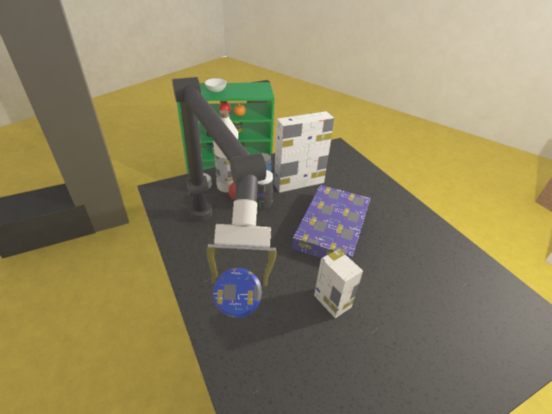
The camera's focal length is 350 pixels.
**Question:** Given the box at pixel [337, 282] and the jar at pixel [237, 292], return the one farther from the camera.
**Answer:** box

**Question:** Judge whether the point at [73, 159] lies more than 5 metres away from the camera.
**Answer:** No.

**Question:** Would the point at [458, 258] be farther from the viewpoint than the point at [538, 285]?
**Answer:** No.

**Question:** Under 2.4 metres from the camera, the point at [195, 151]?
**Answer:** Yes.

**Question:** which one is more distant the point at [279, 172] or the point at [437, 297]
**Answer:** point at [279, 172]

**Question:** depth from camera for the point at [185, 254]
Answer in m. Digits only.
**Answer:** 1.094

